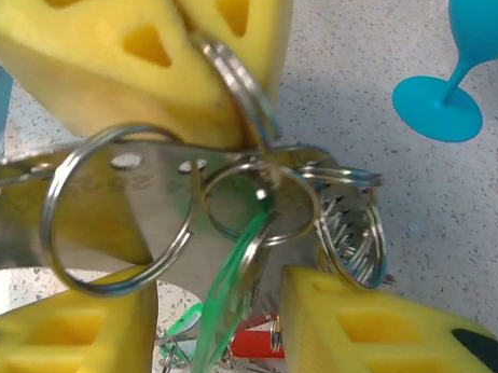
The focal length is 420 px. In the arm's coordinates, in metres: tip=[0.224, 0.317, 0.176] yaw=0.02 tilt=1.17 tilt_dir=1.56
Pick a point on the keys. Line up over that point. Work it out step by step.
Keys: at (151, 180)
Spot straight below the gripper: (218, 287)
Gap right in the picture ≈ -0.013 m
Gap up in the picture ≈ 0.003 m
Picture right, in the arm's axes = (cos(yaw), sin(yaw)) = (cos(0.02), sin(0.02)) = (1.000, 0.020)
Picture up, in the arm's axes = (-sin(yaw), cos(yaw)) = (-0.020, 1.000)
Move = gap right * picture right + gap up * picture up = -0.013 * (1.000, 0.020) + 0.003 * (-0.020, 1.000) = (-0.013, 0.003) m
New position = tip + move = (0.224, 0.317) + (-0.013, 0.003) = (0.211, 0.320) m
Distance to move = sqrt((-0.013)^2 + 0.003^2) = 0.013 m
Lined up to begin with (within 0.02 m)? 0.013 < 0.02, so yes
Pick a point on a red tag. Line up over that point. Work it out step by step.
Red tag: at (252, 342)
Spot straight below the gripper: (218, 287)
Gap right in the picture ≈ 0.028 m
Gap up in the picture ≈ 0.024 m, after correcting for the viewing angle (in raw pixels, the point is below the landing spot)
Picture right, in the arm's axes = (cos(yaw), sin(yaw)) = (cos(0.02), sin(0.02)) = (1.000, 0.020)
Picture up, in the arm's axes = (-sin(yaw), cos(yaw)) = (-0.020, 1.000)
Move = gap right * picture right + gap up * picture up = 0.028 * (1.000, 0.020) + 0.024 * (-0.020, 1.000) = (0.028, 0.025) m
New position = tip + move = (0.224, 0.317) + (0.028, 0.025) = (0.252, 0.342) m
Distance to move = sqrt(0.028^2 + 0.025^2) = 0.038 m
Lined up to begin with (within 0.02 m)? 0.038 >= 0.02, so no
